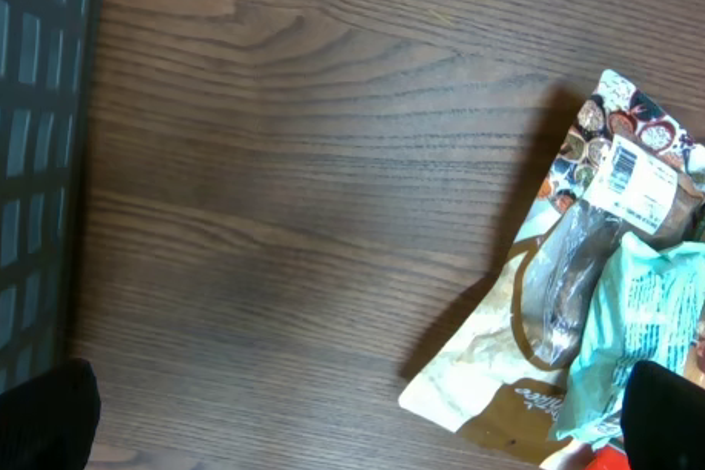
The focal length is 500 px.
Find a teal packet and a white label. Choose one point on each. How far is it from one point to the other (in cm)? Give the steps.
Teal packet: at (650, 294), depth ≈ 26.4 cm
White label: at (633, 186), depth ≈ 26.9 cm
Offset across the image ≈ 5.8 cm
Depth offset = 26.9 - 26.4 = 0.5 cm
Distance = √(offset across the image² + depth offset²) = √(5.8² + 0.5²) = 5.8 cm
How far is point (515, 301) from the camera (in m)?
0.282
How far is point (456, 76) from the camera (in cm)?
29.7
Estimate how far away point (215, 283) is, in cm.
30.6
